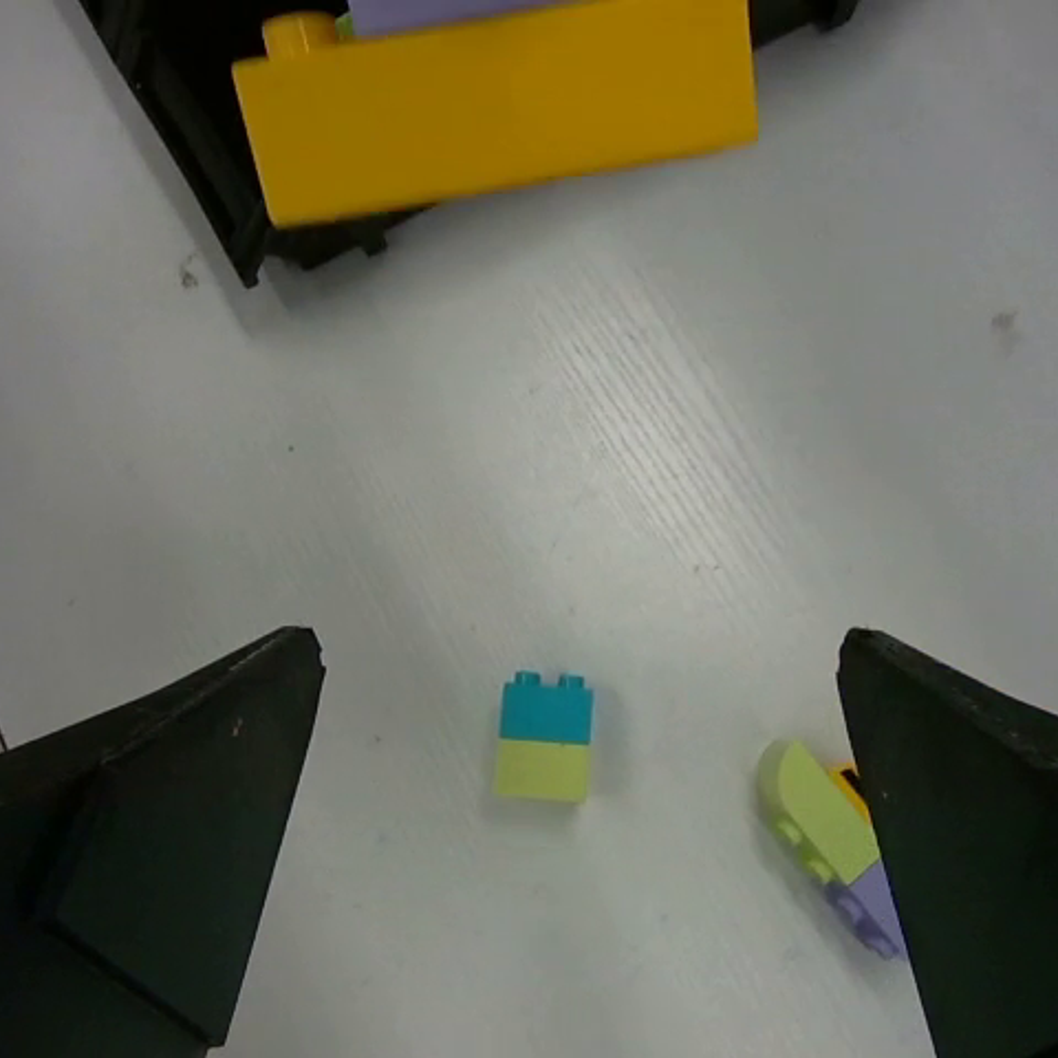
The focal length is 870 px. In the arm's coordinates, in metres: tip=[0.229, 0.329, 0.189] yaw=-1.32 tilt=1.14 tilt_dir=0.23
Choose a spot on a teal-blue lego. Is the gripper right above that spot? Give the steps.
Teal-blue lego: at (541, 715)
Spot straight below the gripper: (558, 713)
Offset right in the image ≈ -0.006 m
Offset up in the image ≈ 0.000 m
Image right, in the arm's axes = (cos(yaw), sin(yaw)) = (cos(-1.32), sin(-1.32)) = (0.248, -0.969)
Image up, in the arm's axes = (-sin(yaw), cos(yaw)) = (0.969, 0.248)
Move = offset right × image right + offset up × image up = -0.006 × (0.248, -0.969) + 0.000 × (0.969, 0.248) = (-0.001, 0.006) m
New position = tip + move = (0.229, 0.329) + (-0.001, 0.006) = (0.228, 0.335) m
Distance to move = √((-0.001)² + 0.006²) = 0.006 m
Lined up (within 0.02 m)? 0.006 < 0.02, so yes
